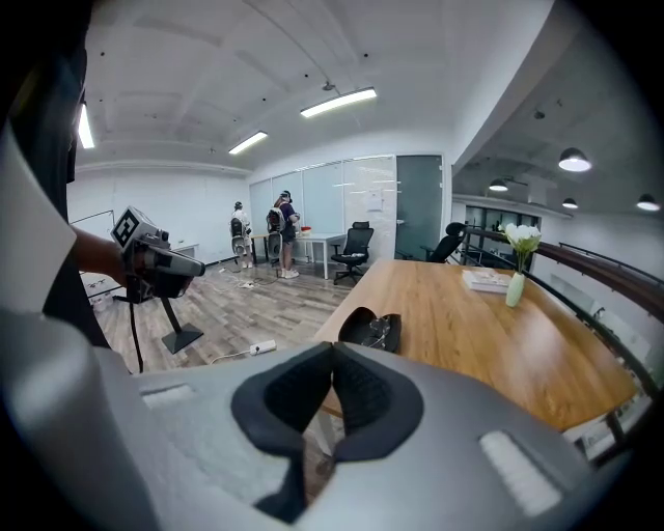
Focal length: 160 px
**Which is at a greater distance from the camera, pixel <241, 283> or the case at <372, 331>?**
pixel <241, 283>

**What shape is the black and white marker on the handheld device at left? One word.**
Square

**Which is closer: pixel <271, 316>, pixel <427, 213>?**
pixel <271, 316>

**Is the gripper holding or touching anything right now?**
No, the gripper doesn't appear to be holding anything.

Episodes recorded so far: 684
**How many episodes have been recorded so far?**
684 episodes have been recorded so far.

**How distant is the case at <372, 331> from pixel <233, 178>?**
5.86 m

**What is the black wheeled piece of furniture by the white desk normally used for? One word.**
Sitting

